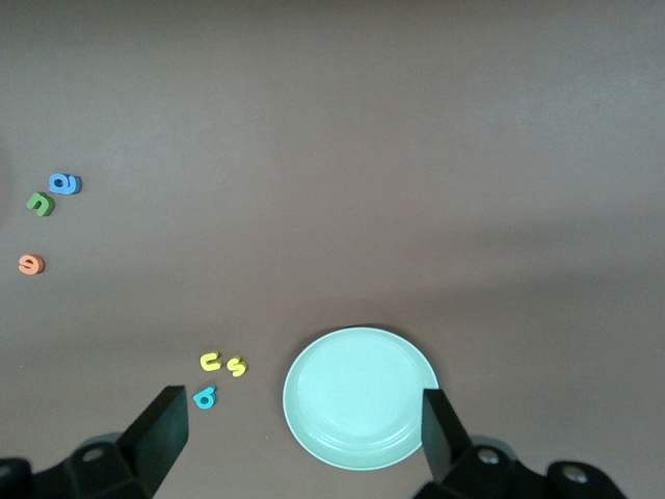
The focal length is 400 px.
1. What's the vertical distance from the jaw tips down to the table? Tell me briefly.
The tool tip's height over the table is 34.0 cm.
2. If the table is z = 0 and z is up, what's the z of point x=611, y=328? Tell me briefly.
Relative to the table, the height of point x=611, y=328 is 0.0 cm.
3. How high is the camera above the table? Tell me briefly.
The lens's height over the table is 49.0 cm.
